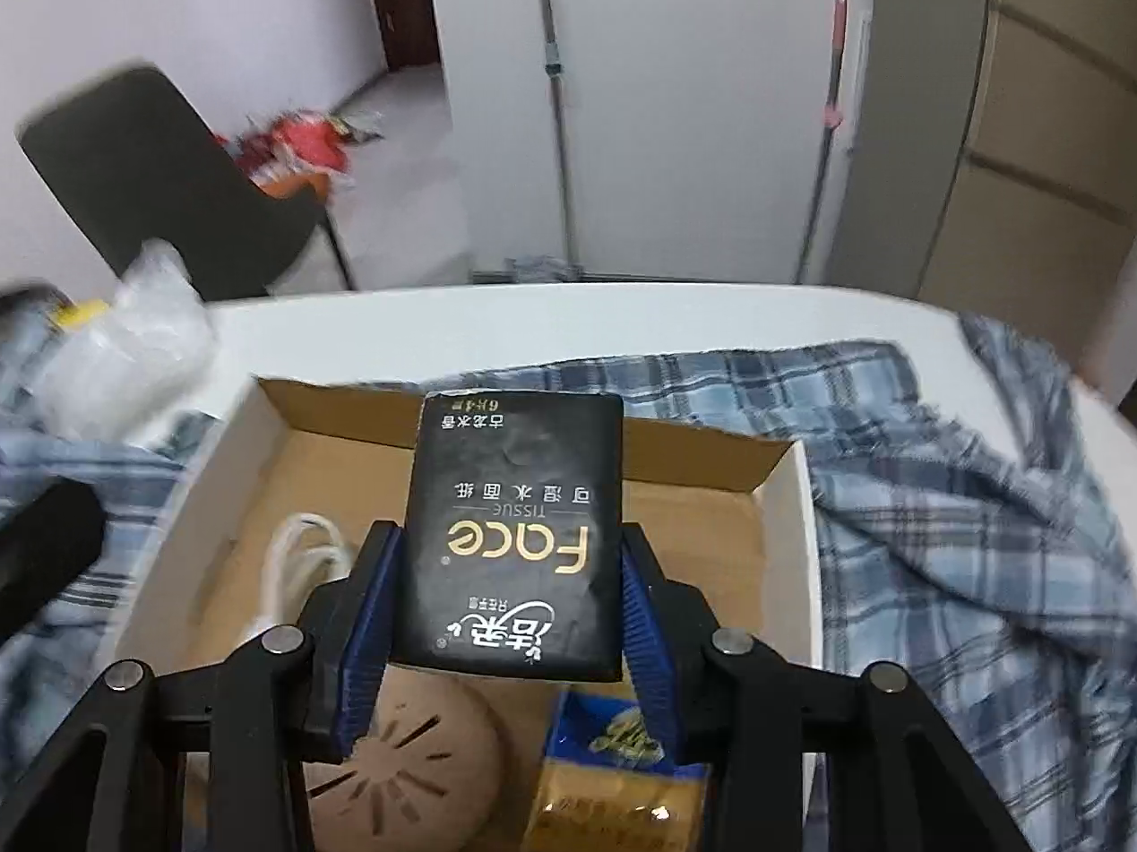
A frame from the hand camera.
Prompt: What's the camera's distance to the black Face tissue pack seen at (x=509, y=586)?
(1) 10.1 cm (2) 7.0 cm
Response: (1) 10.1 cm

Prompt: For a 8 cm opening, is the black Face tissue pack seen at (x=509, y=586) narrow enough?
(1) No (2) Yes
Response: (2) Yes

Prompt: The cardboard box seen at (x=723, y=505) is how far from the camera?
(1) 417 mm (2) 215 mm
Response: (2) 215 mm

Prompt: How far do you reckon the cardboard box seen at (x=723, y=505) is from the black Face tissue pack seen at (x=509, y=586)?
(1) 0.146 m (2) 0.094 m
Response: (1) 0.146 m

